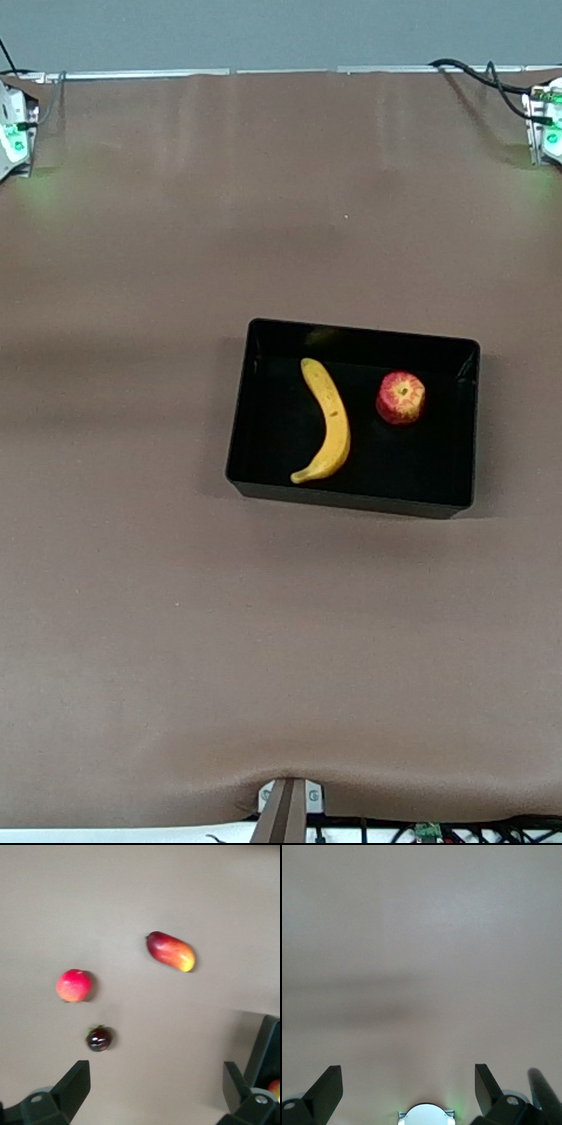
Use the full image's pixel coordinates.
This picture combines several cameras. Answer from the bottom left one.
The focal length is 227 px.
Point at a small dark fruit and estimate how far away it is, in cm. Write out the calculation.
Position in the image: (99, 1039)
Edge pixels: (92, 1030), (106, 1048)
Apparent span = √((106 - 92)² + (1048 - 1030)²) = 23 px
Physical span ≈ 5.5 cm
Depth = focal length · physical span / apparent span = 227 · 5.5 / 23 = 54.3 cm
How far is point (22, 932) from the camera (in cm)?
59.9
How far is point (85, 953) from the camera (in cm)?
57.5
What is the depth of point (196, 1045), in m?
0.550
